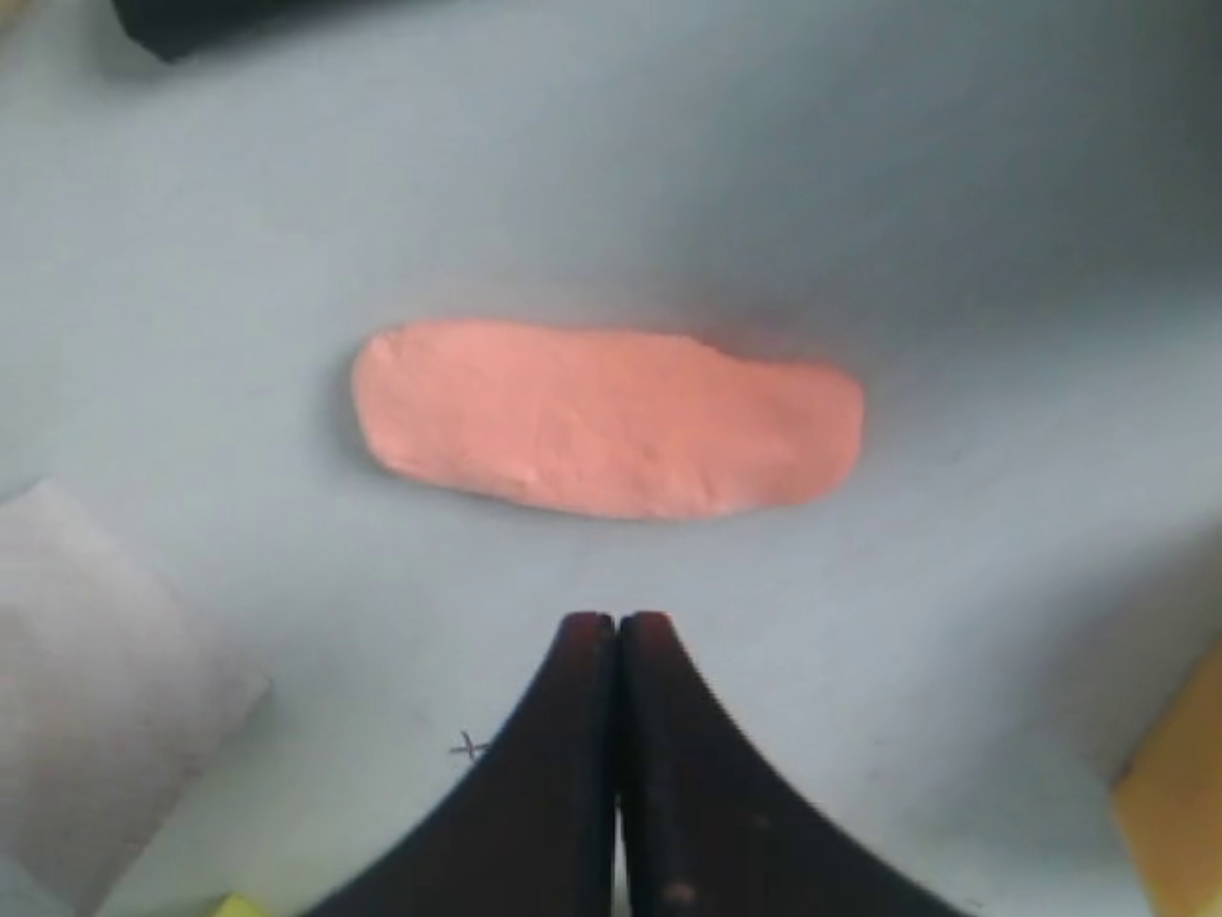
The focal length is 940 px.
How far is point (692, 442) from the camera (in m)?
0.150
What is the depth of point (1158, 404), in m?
0.146
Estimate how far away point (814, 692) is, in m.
0.177
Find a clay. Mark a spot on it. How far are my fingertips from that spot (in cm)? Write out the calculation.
Where the fingertips would meet: at (620, 685), depth: about 12.0 cm
Clay: at (617, 425), depth: about 15.1 cm
Ahead = object depth - fingertip depth = 15.1 - 12.0 = 3.1 cm
Right of the fingertips: about 0.0 cm
Down from the fingertips: about -3.3 cm
Distance = sqrt(ahead^2 + right^2 + down^2) = sqrt(3.1^2 + 0.0^2 + (-3.3)^2) = 4.5 cm
